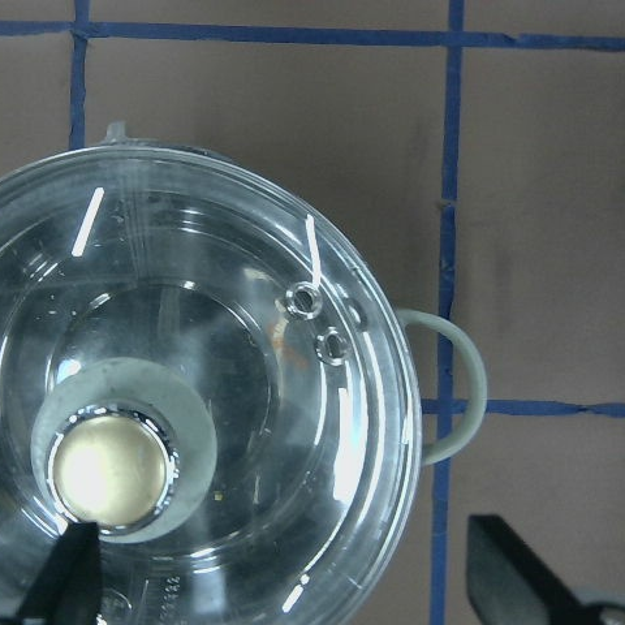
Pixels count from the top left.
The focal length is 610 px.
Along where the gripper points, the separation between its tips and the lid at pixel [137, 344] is 19.7cm.
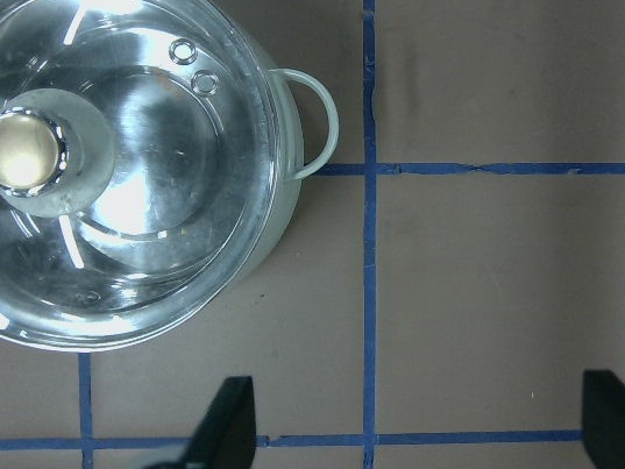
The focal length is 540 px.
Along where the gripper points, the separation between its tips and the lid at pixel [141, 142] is 24.9cm.
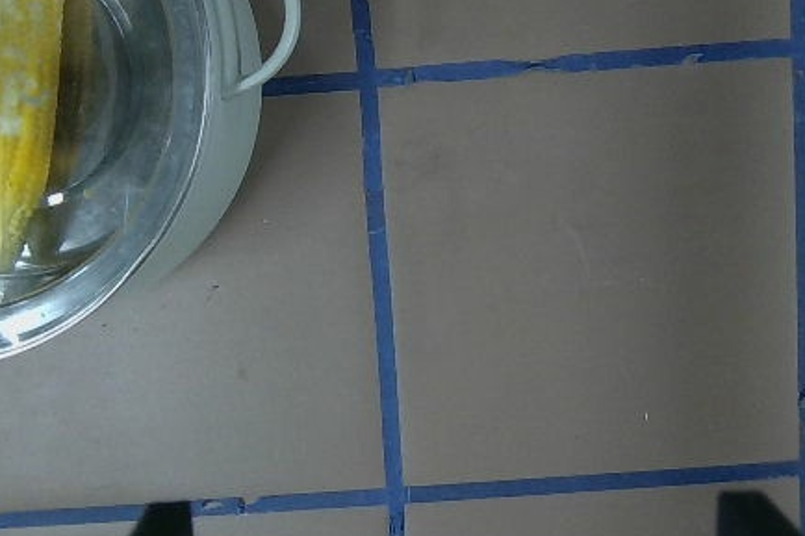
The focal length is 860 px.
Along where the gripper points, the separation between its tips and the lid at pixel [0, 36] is 23.3cm.
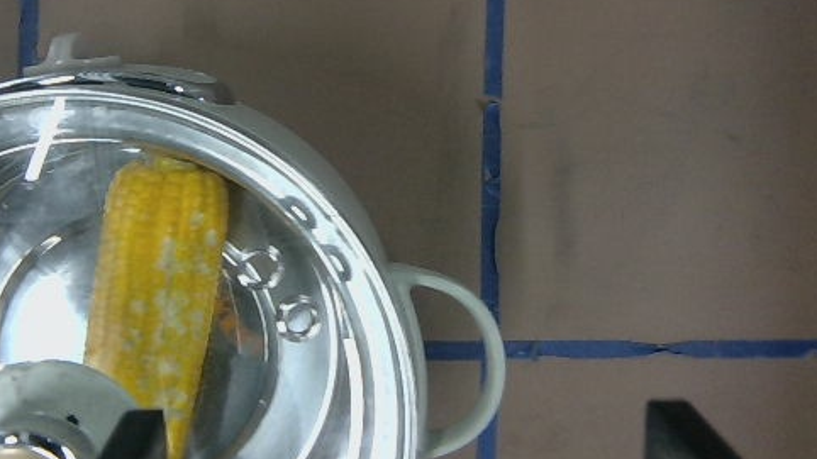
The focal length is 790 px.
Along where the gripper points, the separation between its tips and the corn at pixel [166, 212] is 15.7cm.
